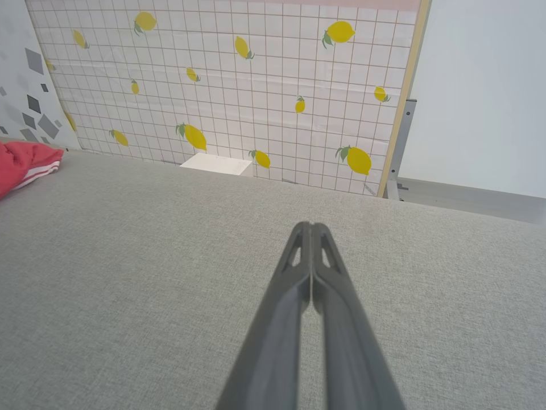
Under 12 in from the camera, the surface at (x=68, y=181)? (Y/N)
N.
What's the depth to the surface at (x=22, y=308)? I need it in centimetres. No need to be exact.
27 cm.
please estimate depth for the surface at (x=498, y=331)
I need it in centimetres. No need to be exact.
23 cm.
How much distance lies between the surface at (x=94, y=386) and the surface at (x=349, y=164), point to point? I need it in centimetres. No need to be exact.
86 cm.
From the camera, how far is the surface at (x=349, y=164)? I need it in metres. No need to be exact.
0.92 m.
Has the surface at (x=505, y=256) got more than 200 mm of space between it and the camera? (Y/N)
Y.
